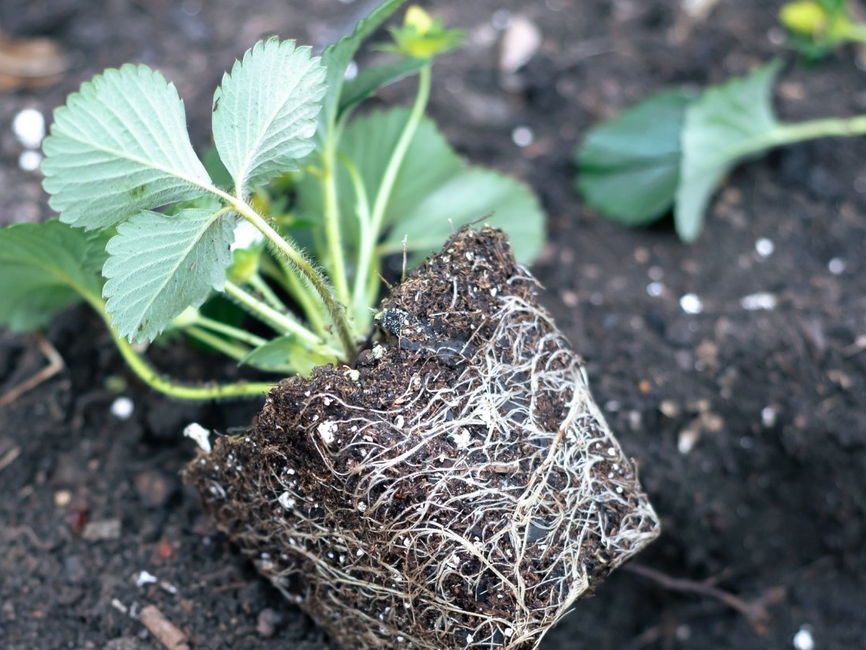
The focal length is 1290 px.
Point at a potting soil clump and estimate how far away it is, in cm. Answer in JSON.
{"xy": [435, 480], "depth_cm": 24.9}
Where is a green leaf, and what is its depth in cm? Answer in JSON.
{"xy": [721, 141], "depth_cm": 33.5}
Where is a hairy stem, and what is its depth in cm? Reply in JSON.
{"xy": [385, 198], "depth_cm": 28.8}
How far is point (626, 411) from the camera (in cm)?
31.3
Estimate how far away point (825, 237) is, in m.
0.34
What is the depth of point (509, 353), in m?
0.26
